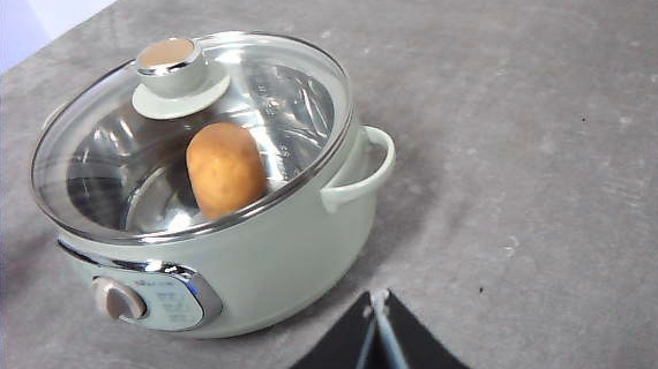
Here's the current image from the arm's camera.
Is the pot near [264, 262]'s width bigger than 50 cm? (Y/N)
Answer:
N.
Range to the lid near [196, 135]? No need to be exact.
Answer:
Somewhere near 43 cm.
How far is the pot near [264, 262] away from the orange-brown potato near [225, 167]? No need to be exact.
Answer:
Somewhere around 10 cm.
